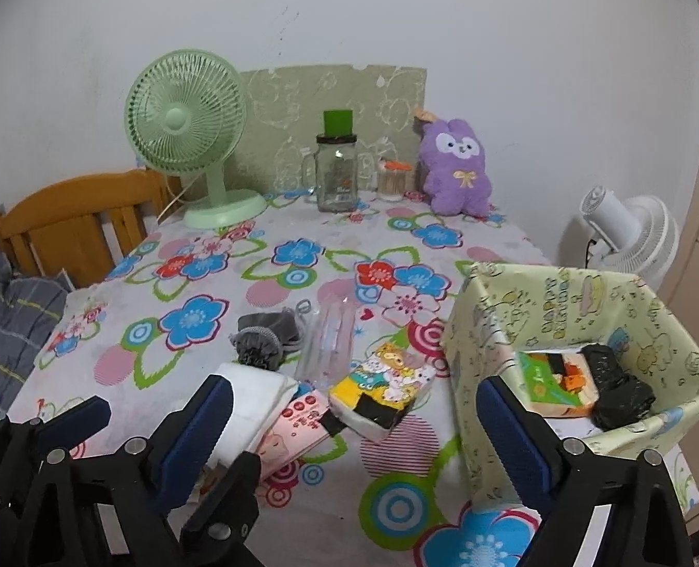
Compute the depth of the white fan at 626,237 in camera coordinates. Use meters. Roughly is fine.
0.53 m
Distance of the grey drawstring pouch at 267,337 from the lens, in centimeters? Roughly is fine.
25 cm
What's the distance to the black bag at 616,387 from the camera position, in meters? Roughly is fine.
0.18 m
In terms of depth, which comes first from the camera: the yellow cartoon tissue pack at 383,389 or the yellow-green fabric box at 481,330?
The yellow-green fabric box
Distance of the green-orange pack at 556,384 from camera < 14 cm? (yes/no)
No
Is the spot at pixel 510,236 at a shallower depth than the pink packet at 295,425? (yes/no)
No
